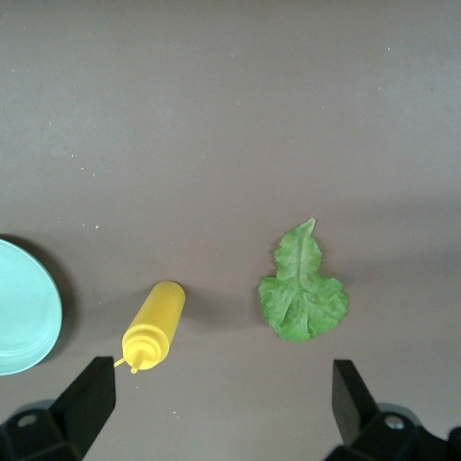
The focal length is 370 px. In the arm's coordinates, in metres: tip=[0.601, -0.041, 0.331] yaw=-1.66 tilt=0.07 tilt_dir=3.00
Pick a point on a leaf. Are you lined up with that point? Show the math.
Leaf: at (303, 303)
Where the gripper would land: (242, 230)
Error right in the image ≈ 0.081 m
Error up in the image ≈ -0.098 m
Image right, in the arm's axes = (cos(yaw), sin(yaw)) = (cos(-1.66), sin(-1.66)) = (-0.089, -0.996)
Image up, in the arm's axes = (-sin(yaw), cos(yaw)) = (0.996, -0.089)
Move = error right · image right + error up · image up = 0.081 · (-0.089, -0.996) + (-0.098) · (0.996, -0.089) = (-0.105, -0.072) m
New position = tip + move = (0.601, -0.041) + (-0.105, -0.072) = (0.496, -0.113) m
Distance to move = √((-0.105)² + (-0.072)²) = 0.127 m
Lined up (within 0.02 m)? 0.127 ≥ 0.02, so no
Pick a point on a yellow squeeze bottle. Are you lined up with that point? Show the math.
Yellow squeeze bottle: at (146, 341)
Where the gripper would land: (242, 230)
Error right in the image ≈ -0.091 m
Error up in the image ≈ -0.081 m
Image right, in the arm's axes = (cos(yaw), sin(yaw)) = (cos(-1.66), sin(-1.66)) = (-0.089, -0.996)
Image up, in the arm's axes = (-sin(yaw), cos(yaw)) = (0.996, -0.089)
Move = error right · image right + error up · image up = -0.091 · (-0.089, -0.996) + (-0.081) · (0.996, -0.089) = (-0.073, 0.098) m
New position = tip + move = (0.601, -0.041) + (-0.073, 0.098) = (0.528, 0.057) m
Distance to move = √((-0.073)² + 0.098²) = 0.122 m
Lined up (within 0.02 m)? 0.122 ≥ 0.02, so no
